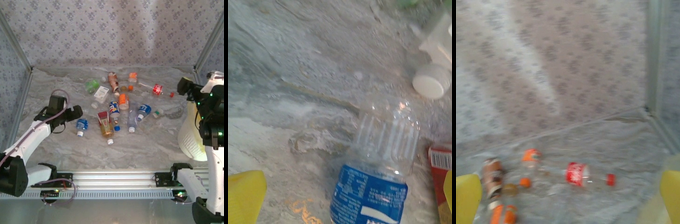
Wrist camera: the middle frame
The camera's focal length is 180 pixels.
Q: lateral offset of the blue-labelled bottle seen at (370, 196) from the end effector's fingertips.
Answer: right: 1.3 centimetres
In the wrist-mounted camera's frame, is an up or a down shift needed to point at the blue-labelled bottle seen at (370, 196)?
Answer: down
